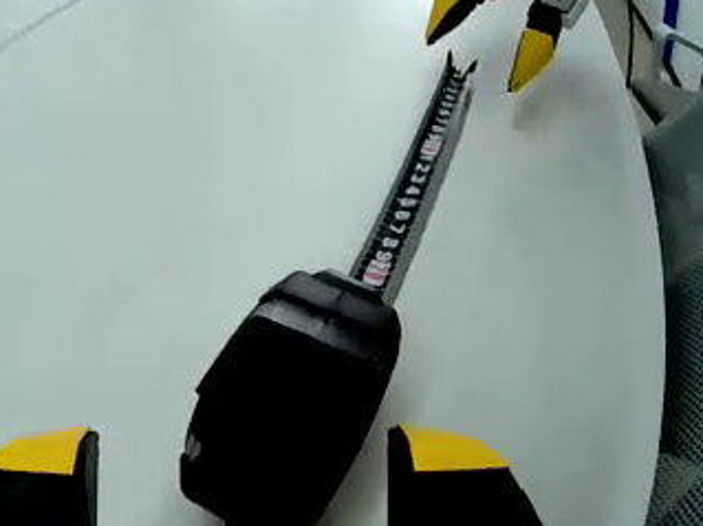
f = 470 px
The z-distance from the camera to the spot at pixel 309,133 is 29.3 centimetres.
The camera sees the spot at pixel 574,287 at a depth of 25.1 centimetres.
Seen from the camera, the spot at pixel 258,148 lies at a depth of 27.9 centimetres.
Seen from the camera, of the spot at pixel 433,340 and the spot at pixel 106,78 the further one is the spot at pixel 106,78.
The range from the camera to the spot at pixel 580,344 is 23.1 centimetres.
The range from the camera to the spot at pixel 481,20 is 43.9 centimetres.
